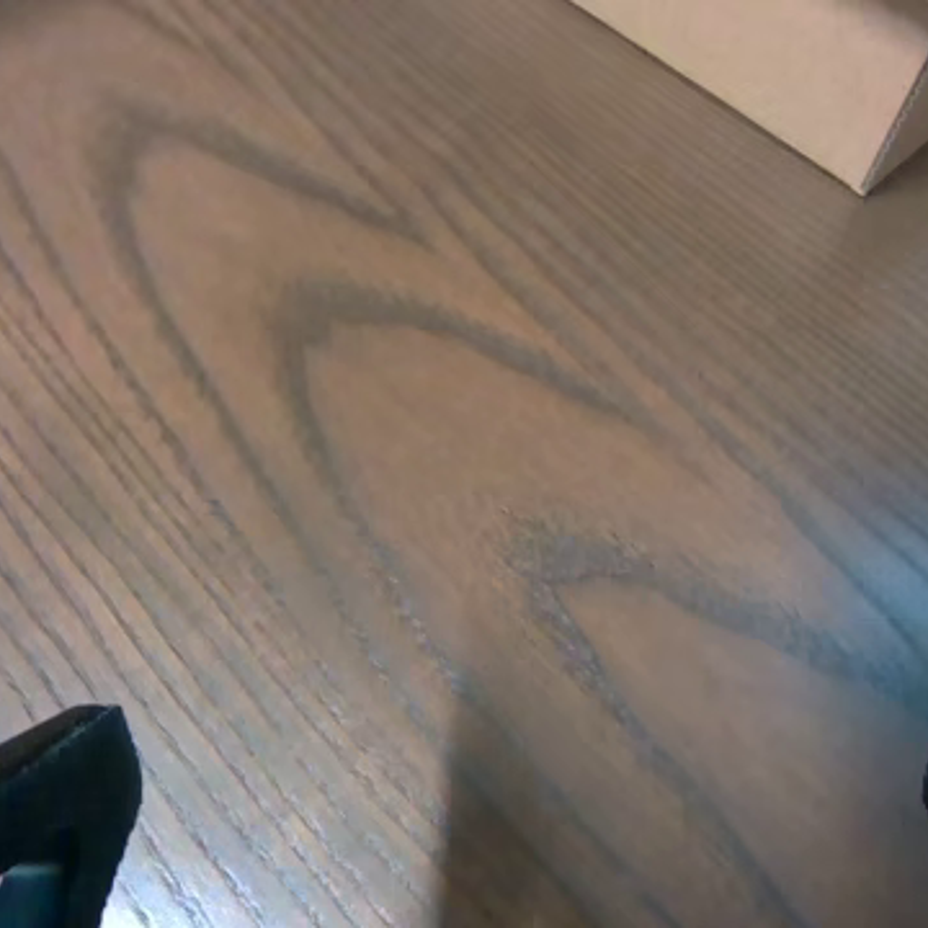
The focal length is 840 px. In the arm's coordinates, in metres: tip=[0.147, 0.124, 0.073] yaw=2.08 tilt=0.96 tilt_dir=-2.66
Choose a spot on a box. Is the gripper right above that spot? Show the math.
Box: at (851, 73)
Going straight down, the gripper lands at: (509, 845)
Error right in the image ≈ 0.090 m
Error up in the image ≈ 0.192 m
Image right, in the arm's axes = (cos(yaw), sin(yaw)) = (cos(2.08), sin(2.08)) = (-0.487, 0.873)
Image up, in the arm's axes = (-sin(yaw), cos(yaw)) = (-0.873, -0.487)
Move = error right · image right + error up · image up = 0.090 · (-0.487, 0.873) + 0.192 · (-0.873, -0.487) = (-0.211, -0.015) m
New position = tip + move = (0.147, 0.124) + (-0.211, -0.015) = (-0.064, 0.109) m
Length of the move = √((-0.211)² + (-0.015)²) = 0.212 m
Lined up (within 0.02 m)? 0.212 ≥ 0.02, so no
